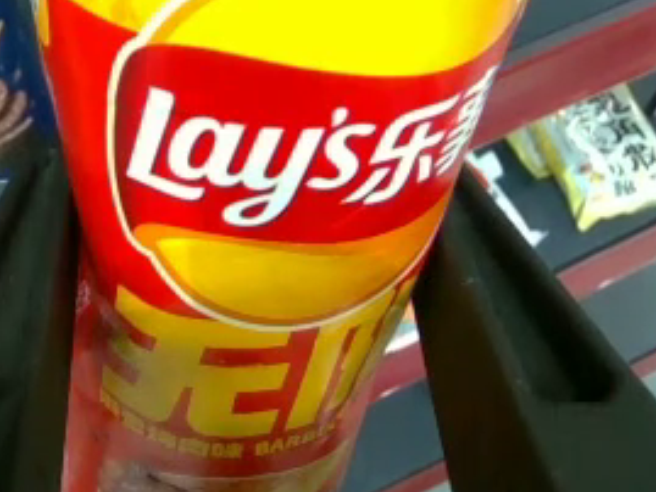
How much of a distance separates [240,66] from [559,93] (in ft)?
1.354

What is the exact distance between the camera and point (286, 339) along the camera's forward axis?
94mm

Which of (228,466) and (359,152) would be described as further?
(228,466)

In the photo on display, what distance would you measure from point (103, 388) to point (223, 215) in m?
0.042

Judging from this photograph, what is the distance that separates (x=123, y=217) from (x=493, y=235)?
0.147 feet

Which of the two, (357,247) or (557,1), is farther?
(557,1)

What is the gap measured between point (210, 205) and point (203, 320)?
0.017 meters

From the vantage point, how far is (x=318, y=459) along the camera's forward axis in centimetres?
11.9

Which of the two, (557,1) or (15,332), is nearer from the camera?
(15,332)

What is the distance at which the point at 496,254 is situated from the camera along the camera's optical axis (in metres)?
0.098

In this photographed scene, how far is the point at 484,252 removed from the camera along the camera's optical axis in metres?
0.099

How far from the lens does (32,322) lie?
79 millimetres

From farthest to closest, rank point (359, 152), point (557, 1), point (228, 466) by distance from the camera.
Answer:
point (557, 1)
point (228, 466)
point (359, 152)

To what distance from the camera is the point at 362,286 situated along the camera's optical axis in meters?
0.091

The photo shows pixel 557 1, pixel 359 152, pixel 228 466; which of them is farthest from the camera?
pixel 557 1

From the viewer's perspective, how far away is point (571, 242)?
86.0cm

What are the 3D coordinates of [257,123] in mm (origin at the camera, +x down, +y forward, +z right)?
(-11, 72, -6)

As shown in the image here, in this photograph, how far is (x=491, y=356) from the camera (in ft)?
0.281

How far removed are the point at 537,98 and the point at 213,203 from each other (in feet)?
1.293

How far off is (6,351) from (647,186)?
0.886 m

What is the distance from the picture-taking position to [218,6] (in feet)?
0.209

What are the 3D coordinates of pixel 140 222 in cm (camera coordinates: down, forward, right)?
(-0.2, 8.2, -2.0)

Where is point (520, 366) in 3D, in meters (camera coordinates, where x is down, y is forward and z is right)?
(0.012, 0.085, 0.019)
